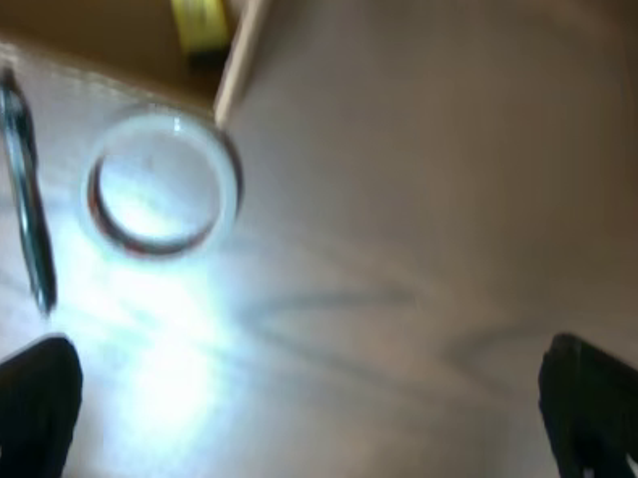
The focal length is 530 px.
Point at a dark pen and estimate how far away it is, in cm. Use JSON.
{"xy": [13, 112], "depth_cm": 29.2}
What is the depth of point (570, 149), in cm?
31.5
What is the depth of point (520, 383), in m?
0.349
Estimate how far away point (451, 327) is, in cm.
33.7
